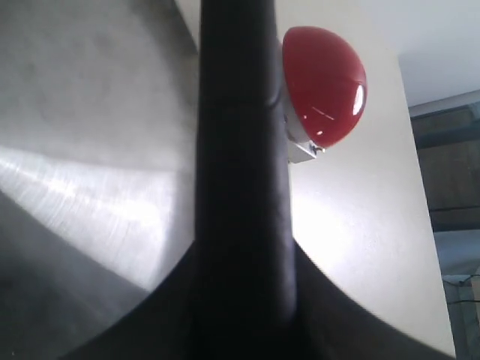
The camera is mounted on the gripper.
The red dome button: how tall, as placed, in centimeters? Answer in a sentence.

It stands 7.3 cm high.

